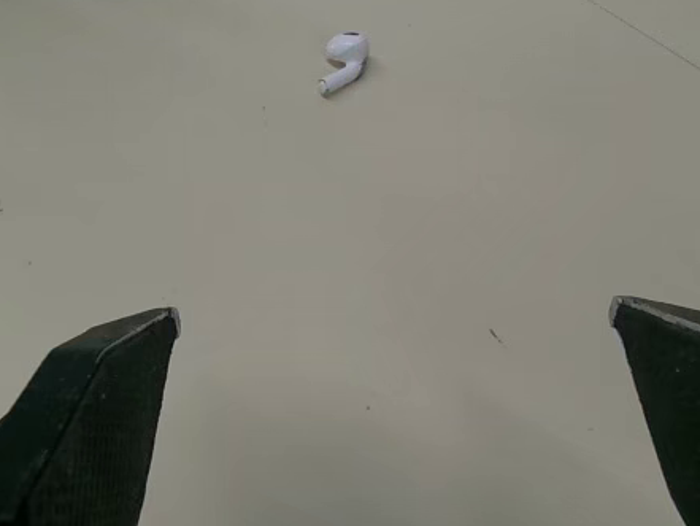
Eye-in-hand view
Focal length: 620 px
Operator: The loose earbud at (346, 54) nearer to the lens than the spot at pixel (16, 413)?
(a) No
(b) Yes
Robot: a
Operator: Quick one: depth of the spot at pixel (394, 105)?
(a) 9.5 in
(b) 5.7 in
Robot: a
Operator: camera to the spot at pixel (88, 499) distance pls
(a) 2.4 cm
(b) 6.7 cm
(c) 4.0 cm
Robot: b
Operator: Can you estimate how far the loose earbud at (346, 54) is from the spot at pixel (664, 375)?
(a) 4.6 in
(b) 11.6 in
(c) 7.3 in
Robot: c
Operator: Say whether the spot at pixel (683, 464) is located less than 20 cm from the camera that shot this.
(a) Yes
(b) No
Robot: a
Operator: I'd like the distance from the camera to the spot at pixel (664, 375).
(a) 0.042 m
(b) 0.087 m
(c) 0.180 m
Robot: b
